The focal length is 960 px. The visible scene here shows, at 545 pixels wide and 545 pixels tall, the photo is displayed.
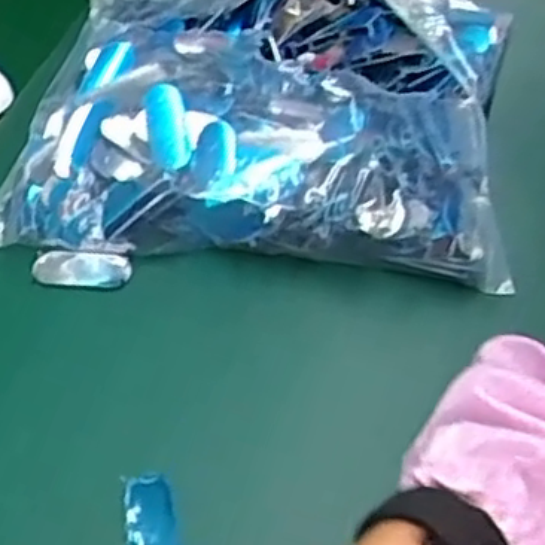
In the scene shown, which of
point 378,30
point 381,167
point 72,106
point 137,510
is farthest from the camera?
point 378,30

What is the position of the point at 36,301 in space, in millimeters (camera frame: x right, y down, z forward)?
(-140, 17, 558)

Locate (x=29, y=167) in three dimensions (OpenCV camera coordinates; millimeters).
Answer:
(-152, -65, 583)

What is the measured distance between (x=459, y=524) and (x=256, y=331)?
238 mm

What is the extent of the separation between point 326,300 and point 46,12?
50.6 centimetres

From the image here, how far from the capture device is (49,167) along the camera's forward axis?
0.574 metres

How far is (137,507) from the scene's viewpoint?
0.473 metres

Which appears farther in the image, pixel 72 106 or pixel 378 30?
pixel 378 30

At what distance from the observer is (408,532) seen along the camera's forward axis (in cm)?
35.8

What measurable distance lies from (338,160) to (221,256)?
91mm

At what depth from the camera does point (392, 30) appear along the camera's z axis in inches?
26.60

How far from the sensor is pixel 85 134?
1.890 ft

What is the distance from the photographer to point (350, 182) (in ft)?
1.795

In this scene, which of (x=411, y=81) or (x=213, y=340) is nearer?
(x=213, y=340)

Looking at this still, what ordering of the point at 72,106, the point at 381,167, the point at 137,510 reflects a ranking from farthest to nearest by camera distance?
the point at 72,106 > the point at 381,167 > the point at 137,510

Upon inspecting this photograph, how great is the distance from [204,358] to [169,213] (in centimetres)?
9.1

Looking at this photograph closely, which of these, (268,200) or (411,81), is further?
(411,81)

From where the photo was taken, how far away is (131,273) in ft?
1.855

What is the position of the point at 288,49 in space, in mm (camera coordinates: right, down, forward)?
(11, -162, 690)

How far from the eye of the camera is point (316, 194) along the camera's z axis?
0.545 meters

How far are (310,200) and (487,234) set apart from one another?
0.352 ft

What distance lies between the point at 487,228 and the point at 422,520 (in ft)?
0.833

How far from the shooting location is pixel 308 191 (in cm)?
54.6
